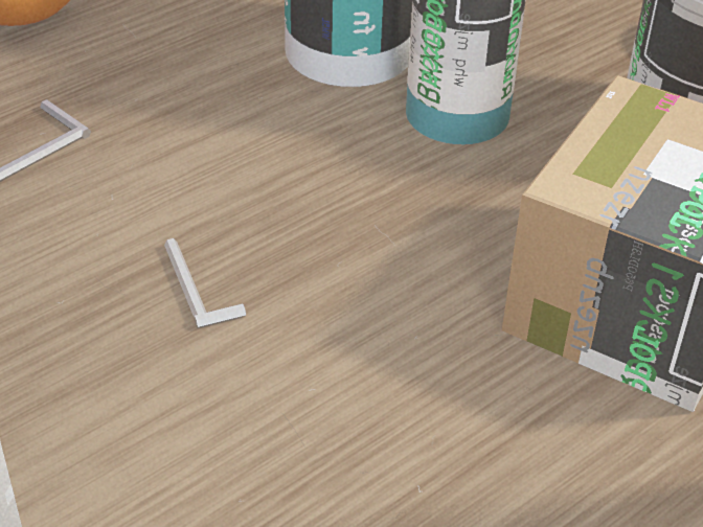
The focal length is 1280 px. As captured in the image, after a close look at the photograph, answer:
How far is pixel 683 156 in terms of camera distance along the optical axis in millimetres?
407

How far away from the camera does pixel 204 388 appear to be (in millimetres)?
412

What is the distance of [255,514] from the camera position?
14.80 inches

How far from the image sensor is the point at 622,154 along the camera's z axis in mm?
407

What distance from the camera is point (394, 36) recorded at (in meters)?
0.528

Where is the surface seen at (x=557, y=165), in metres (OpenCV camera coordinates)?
(0.065, -0.031, 0.402)

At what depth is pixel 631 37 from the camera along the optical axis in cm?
57.0

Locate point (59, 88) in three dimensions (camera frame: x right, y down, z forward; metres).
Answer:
(-0.122, -0.073, 0.532)

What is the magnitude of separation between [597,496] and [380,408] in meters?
0.073

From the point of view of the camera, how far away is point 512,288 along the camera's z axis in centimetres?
41.8

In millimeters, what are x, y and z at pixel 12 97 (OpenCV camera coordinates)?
(-141, -69, 526)

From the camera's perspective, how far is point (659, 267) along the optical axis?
381 millimetres

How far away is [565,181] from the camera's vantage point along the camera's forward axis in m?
0.396
